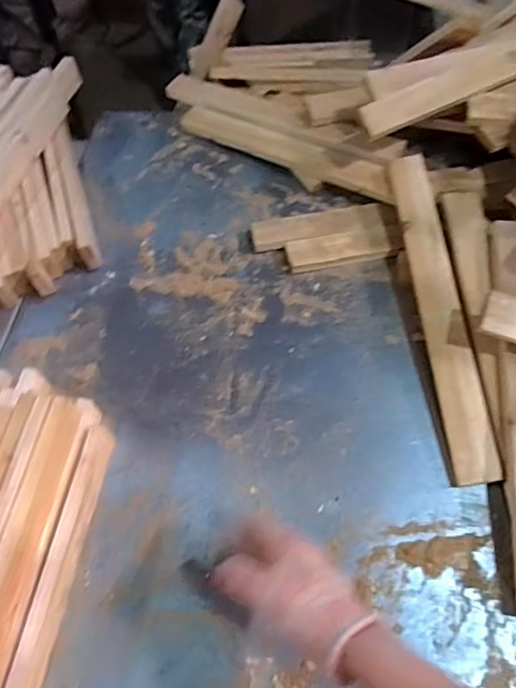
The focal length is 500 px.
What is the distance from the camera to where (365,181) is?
81.8 cm

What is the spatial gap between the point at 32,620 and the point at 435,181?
0.838m

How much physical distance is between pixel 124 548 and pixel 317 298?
0.431m

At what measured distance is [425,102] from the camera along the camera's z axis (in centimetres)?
78.2

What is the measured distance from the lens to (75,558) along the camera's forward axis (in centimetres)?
54.9

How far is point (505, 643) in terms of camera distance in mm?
522

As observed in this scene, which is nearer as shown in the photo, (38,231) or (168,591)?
(168,591)

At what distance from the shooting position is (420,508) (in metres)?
0.598

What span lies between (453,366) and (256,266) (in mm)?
329

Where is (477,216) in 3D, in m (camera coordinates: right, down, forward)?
(0.327, -0.190, 0.743)

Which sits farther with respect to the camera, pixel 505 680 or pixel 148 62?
pixel 148 62

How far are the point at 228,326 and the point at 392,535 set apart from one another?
354 mm

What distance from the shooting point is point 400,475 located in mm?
611

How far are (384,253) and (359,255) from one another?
0.124 feet

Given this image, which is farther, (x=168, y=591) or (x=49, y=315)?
(x=49, y=315)

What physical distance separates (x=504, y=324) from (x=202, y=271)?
439 millimetres

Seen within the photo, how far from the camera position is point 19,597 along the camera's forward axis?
0.502 metres

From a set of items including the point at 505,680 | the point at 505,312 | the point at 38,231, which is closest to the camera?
the point at 505,680

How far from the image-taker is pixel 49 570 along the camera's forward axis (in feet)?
1.704

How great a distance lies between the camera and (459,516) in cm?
59.1

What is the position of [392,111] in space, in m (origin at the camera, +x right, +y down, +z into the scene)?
(0.206, -0.357, 0.761)

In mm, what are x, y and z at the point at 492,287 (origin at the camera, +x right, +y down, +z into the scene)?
(326, -79, 690)

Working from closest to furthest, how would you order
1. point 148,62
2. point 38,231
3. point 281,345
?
point 281,345 → point 38,231 → point 148,62
